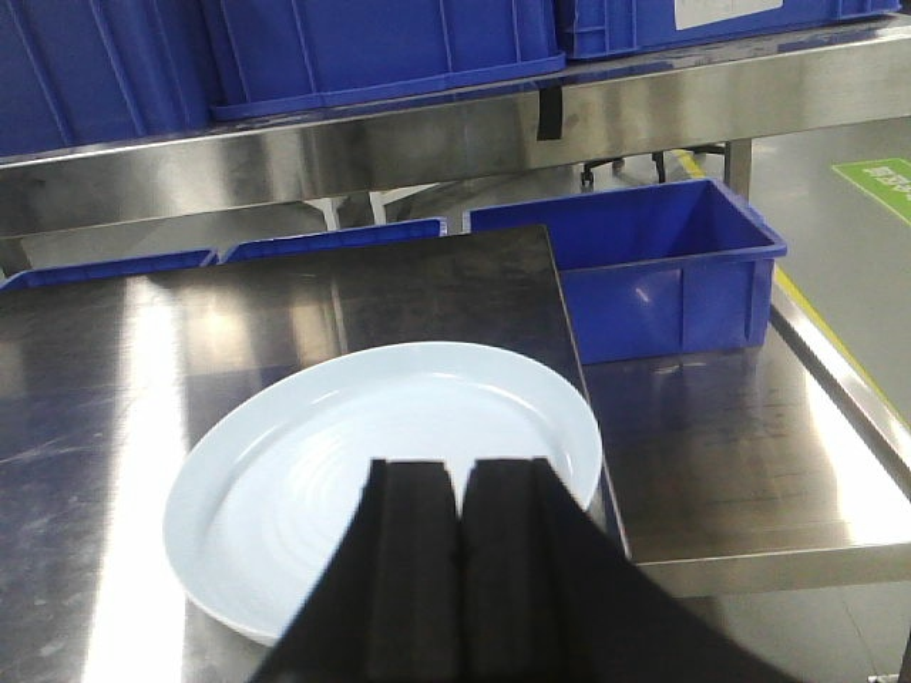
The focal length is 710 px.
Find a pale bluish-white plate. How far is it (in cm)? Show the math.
Position in the image: (264, 498)
Endpoints: (170, 558), (569, 384)
Span in the image = √((569 - 170)² + (558 - 384)²) = 435 px
Physical span ≈ 18.5 cm
Distance = focal length × physical span / span in the image = 710 × 18.5 / 435 = 30.2 cm
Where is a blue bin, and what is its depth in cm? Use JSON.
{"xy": [662, 263], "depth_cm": 108.3}
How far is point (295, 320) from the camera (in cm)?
48.4
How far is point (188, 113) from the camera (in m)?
0.63
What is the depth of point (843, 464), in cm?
87.2
